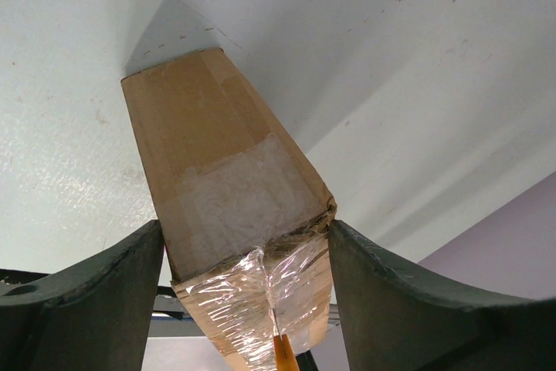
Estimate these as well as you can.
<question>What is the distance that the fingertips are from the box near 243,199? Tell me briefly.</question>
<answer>Something like 1.6 cm.</answer>
